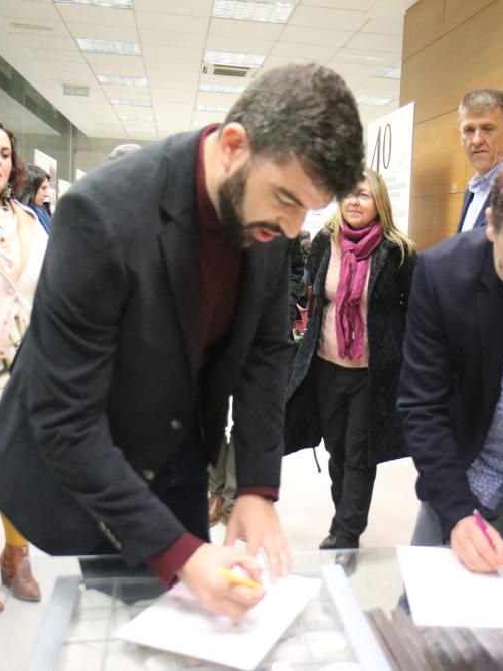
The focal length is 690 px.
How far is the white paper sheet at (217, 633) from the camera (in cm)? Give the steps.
Opposite edges: (116, 632), (299, 615)
Physical size ≈ 23.0 cm
Size in pixels = sqrt((299 - 116)^2 + (632 - 615)^2) = 184 px
Distance from the camera = focal length * physical size / size in pixels = 690 * 23.0 / 184 = 86.2 cm
